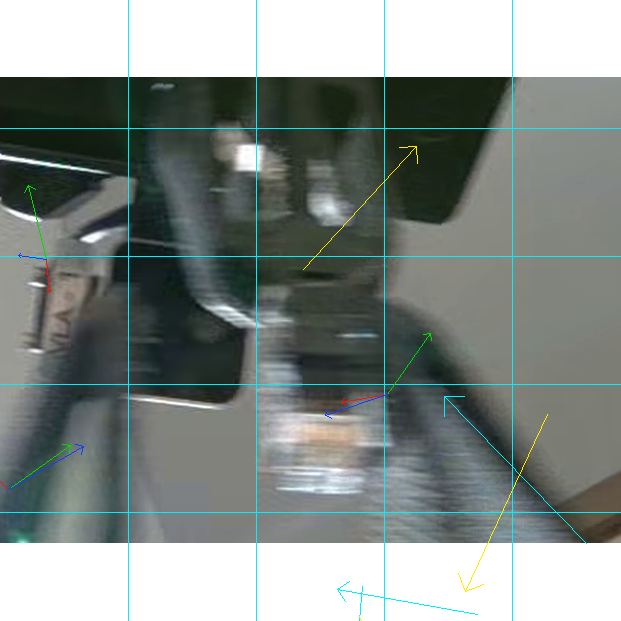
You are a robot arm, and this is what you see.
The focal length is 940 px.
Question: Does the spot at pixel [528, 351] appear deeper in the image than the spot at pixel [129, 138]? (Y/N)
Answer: Y

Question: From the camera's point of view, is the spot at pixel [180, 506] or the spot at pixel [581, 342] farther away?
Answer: The spot at pixel [180, 506]

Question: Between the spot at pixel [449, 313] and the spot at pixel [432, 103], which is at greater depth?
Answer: The spot at pixel [449, 313]

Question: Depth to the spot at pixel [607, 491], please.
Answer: 1.65 m

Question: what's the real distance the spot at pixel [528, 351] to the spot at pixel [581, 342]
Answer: 0.09 m

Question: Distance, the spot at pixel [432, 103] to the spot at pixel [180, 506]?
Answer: 1.97 m

